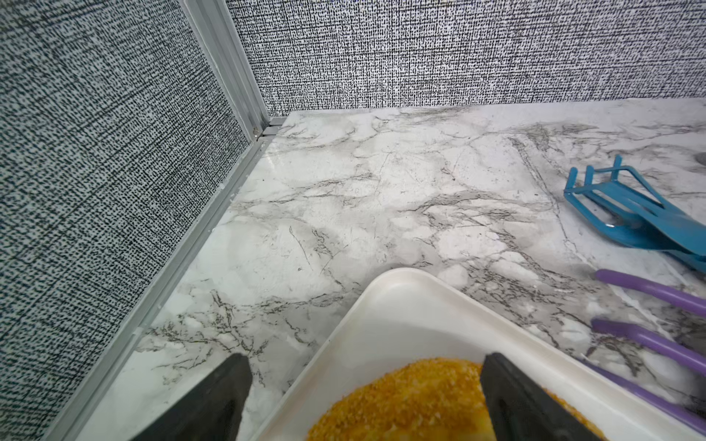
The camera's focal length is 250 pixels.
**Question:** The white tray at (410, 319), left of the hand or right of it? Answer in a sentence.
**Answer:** Compared with the jaws, the white tray at (410, 319) is off to the right.

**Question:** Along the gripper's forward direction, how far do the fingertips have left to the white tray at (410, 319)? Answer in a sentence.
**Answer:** The forward distance from the fingertips along the tool axis to the white tray at (410, 319) is 66 mm.

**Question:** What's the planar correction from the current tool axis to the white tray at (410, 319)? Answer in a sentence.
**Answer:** The sideways and vertical offset from the gripper's axis to the white tray at (410, 319) is 36 mm to the right and 48 mm down.

